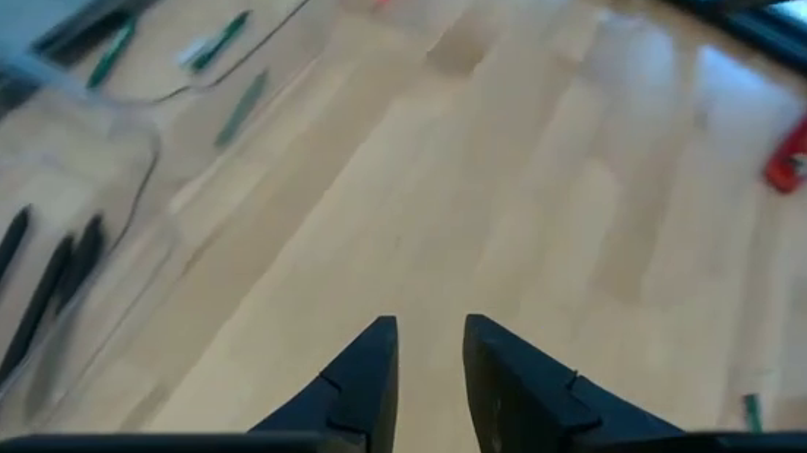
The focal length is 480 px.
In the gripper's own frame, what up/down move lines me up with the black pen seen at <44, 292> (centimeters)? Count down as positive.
7.5
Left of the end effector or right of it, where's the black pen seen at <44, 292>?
left
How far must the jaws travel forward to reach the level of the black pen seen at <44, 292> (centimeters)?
19.7
